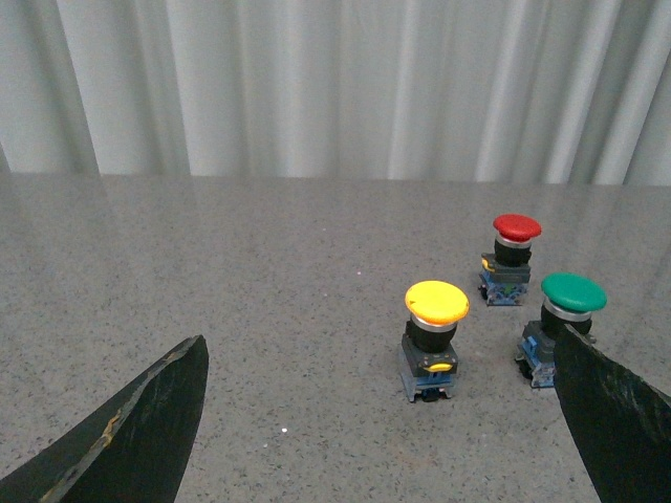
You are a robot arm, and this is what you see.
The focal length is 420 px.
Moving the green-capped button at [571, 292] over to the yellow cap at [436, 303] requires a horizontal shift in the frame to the left.
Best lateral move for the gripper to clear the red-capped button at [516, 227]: left.
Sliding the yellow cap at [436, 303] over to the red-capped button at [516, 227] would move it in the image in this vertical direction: up.
